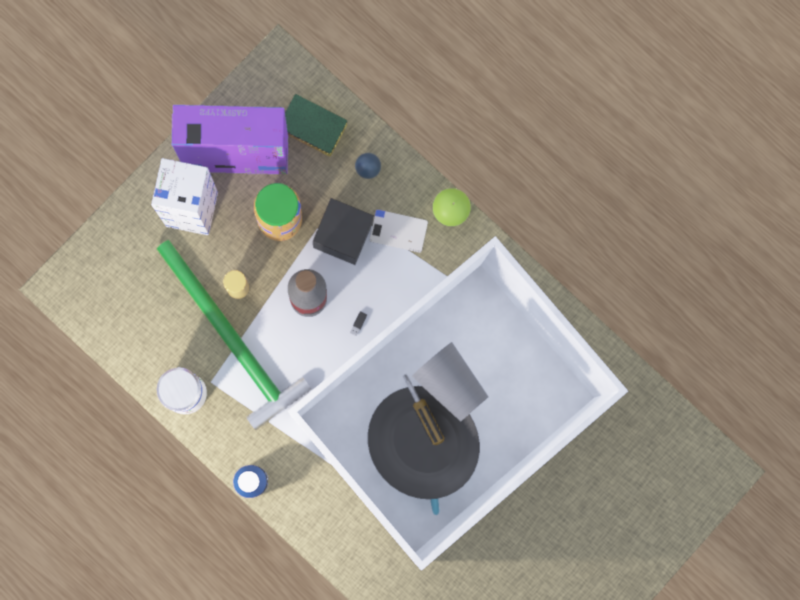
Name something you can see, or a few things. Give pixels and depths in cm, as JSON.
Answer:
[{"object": "plate", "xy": [414, 450], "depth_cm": 231.7}, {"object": "box", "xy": [231, 138], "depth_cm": 224.5}]

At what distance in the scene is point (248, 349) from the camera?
2.399 m

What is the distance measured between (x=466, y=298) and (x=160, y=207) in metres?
0.522

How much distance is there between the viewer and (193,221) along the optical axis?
231.7 centimetres

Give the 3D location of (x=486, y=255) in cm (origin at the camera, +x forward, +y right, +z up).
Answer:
(232.1, 13.3, 6.9)

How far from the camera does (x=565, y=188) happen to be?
3437 millimetres

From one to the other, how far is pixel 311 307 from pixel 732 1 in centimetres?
167.3

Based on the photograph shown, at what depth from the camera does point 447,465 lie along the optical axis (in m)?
2.305

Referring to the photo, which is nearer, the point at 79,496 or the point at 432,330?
the point at 432,330

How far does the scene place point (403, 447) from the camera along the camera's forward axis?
232.1 cm

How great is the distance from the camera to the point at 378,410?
2311 millimetres

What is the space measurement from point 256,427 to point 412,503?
0.276 m

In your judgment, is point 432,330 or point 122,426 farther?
point 122,426

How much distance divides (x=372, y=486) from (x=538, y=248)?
115.8 centimetres

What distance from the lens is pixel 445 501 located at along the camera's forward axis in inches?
94.49

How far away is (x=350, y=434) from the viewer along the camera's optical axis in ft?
7.892

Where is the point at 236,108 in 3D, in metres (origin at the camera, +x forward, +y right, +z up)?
(2.250, -0.244, 0.286)
